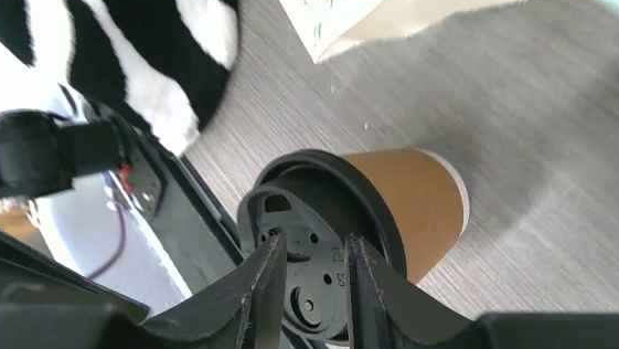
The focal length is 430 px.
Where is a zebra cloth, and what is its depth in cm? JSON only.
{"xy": [121, 17], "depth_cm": 29.5}
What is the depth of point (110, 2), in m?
0.288
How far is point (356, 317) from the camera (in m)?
0.119
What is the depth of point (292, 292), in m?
0.190
